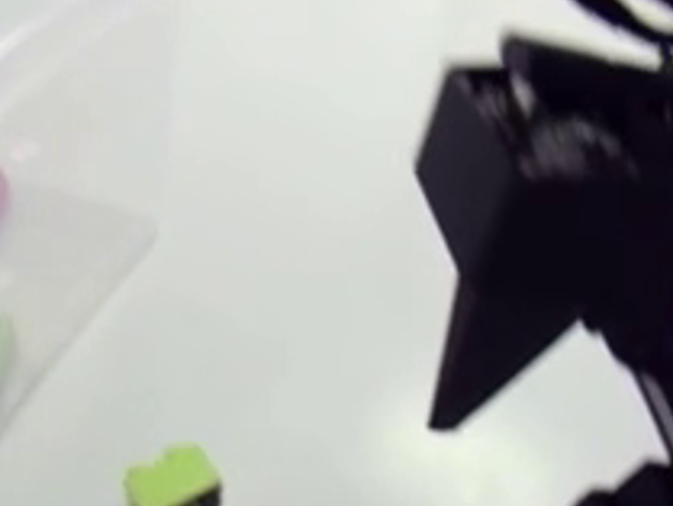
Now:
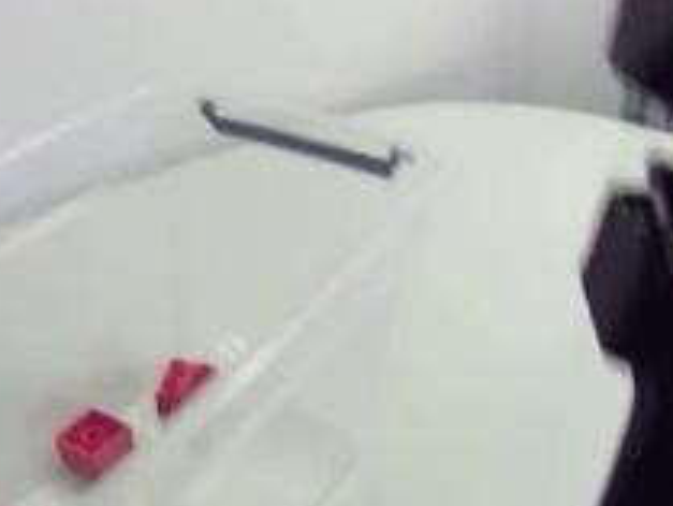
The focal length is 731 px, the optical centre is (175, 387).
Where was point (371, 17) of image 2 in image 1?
out of view
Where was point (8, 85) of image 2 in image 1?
out of view
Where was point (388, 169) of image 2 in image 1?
out of view
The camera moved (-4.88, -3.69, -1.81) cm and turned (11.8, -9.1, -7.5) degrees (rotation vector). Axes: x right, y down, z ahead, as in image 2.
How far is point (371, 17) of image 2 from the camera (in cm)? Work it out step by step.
Match in image 1: out of view, so can't triangulate
Depth by eye ≈ 76.5 cm
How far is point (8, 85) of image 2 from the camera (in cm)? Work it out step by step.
Match in image 1: out of view, so can't triangulate
Depth by eye ≈ 58.5 cm
